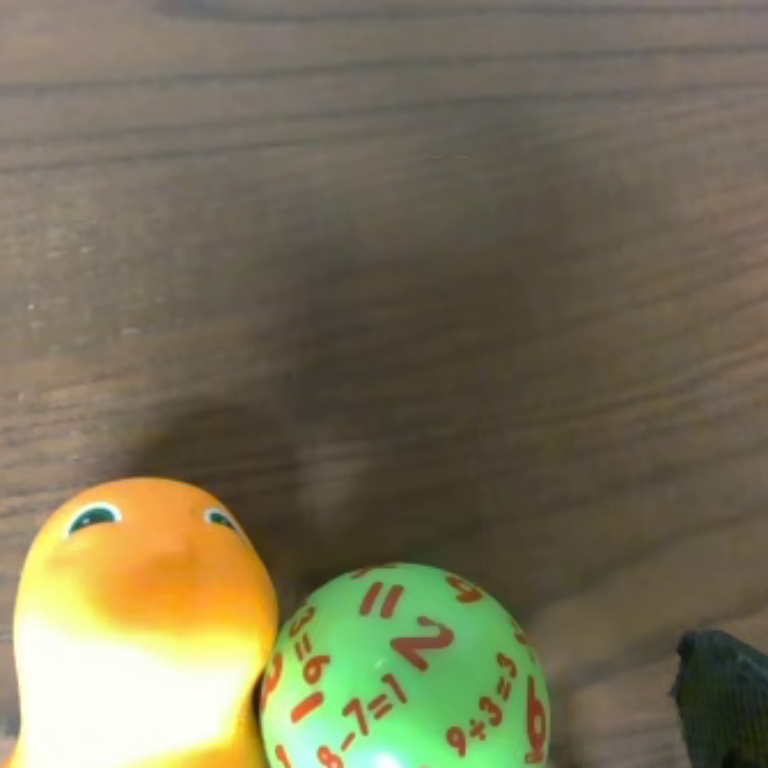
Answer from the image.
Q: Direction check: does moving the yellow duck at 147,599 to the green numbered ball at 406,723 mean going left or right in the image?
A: right
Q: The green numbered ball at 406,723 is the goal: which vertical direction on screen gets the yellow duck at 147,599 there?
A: down
